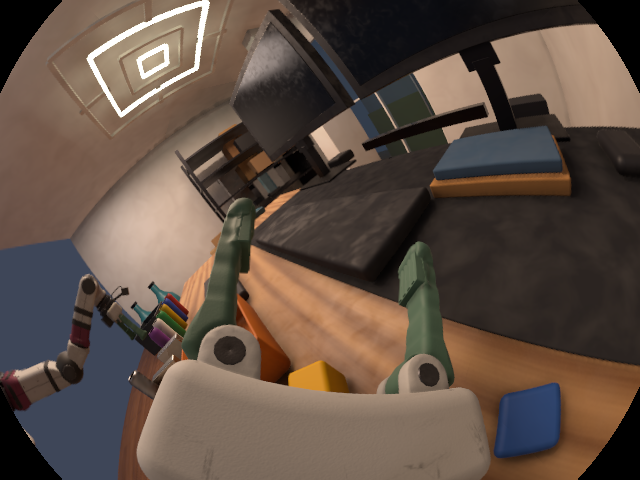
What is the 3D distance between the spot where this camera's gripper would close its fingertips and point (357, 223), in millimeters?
204

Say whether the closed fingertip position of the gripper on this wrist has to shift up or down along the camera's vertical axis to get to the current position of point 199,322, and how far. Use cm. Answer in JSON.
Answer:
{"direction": "down", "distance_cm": 2.7}

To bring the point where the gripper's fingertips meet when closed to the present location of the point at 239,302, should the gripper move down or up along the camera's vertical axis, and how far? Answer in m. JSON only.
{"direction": "down", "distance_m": 0.092}

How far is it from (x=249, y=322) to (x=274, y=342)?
0.043 m

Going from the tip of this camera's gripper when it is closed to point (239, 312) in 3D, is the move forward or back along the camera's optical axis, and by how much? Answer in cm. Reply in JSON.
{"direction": "forward", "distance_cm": 22.1}

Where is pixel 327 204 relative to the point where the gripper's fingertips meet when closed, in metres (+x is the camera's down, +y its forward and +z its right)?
(-0.084, 0.366, 0.009)

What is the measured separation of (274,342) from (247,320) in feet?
0.145

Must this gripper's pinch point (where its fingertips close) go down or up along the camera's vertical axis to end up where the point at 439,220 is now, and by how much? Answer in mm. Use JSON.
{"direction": "up", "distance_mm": 26}

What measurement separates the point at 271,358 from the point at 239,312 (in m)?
0.187

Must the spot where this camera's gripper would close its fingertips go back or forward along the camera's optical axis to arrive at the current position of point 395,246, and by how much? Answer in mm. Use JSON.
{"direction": "forward", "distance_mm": 122}

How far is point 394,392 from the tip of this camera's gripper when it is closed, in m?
0.097

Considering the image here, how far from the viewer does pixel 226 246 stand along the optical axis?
3.51 inches

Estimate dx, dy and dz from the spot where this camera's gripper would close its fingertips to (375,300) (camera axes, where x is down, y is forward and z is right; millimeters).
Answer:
(69, 91, 54)

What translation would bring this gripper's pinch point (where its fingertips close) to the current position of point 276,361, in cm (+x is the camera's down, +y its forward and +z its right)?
(13.2, 6.4, -5.5)

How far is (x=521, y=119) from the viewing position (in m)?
0.286

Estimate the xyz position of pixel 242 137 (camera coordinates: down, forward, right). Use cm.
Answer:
(-153.6, 277.9, -116.1)

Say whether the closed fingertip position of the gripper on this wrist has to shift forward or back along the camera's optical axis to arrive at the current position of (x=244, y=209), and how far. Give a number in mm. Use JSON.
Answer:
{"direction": "back", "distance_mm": 23}

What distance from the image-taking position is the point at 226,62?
6.779 ft

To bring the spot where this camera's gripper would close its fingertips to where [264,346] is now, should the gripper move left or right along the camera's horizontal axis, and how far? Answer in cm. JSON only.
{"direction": "left", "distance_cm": 6.6}

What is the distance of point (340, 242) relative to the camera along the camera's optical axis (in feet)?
1.033
